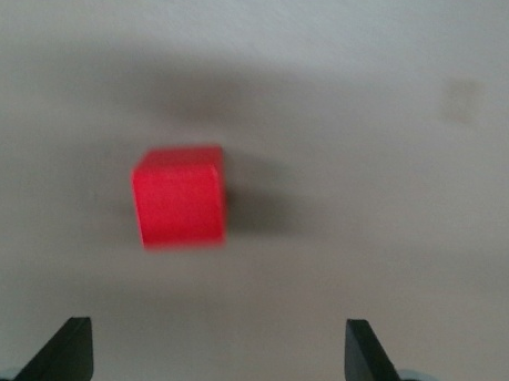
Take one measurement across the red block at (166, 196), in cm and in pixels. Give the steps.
True size ≈ 5.0 cm
Endpoints: (134, 199), (224, 193)
Size in pixels = √((224 − 134)² + (199 − 193)²) = 90 px
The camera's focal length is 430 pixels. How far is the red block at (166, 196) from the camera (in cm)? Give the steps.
Distance = focal length × true size / size in pixels = 430 × 5.0 / 90 = 23.9 cm
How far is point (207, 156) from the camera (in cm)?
26.2
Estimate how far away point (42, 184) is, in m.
0.295
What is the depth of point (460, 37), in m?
0.269
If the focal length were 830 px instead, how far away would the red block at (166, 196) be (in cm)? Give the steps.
Distance = focal length × true size / size in pixels = 830 × 5.0 / 90 = 46.1 cm
